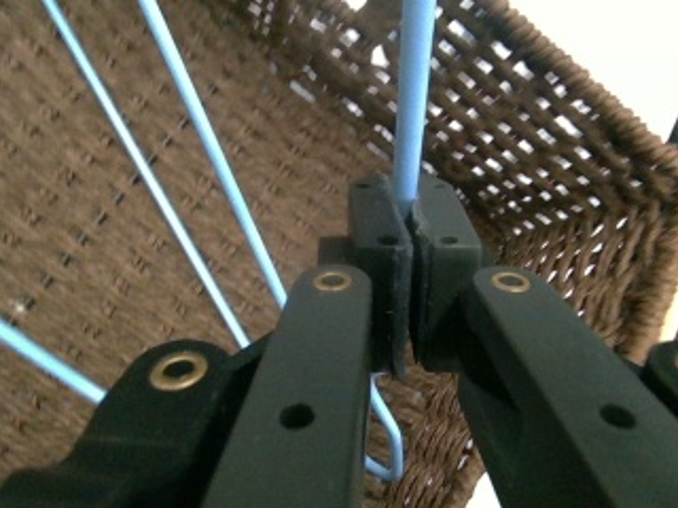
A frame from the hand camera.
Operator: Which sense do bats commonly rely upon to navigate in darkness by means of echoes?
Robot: Many bats rely upon hearing, using echolocation to navigate in darkness.
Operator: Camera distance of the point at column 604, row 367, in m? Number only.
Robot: 0.059
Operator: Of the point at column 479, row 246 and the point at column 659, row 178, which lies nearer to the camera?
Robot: point at column 479, row 246
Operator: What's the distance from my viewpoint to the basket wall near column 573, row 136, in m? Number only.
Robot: 0.183
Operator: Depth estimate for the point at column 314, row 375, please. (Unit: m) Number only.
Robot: 0.061
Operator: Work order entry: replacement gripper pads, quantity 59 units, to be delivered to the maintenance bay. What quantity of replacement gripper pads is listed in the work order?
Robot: The work order lists 59 units of replacement gripper pads.
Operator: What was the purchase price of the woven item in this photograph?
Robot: The photo cannot tell.
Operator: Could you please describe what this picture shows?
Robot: A dark gripper with brass-coloured rings holds a thin light blue rod, with more light blue rods and a brown woven basket behind it.
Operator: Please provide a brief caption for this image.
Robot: Robotic gripper grasping a blue rod above woven wicker
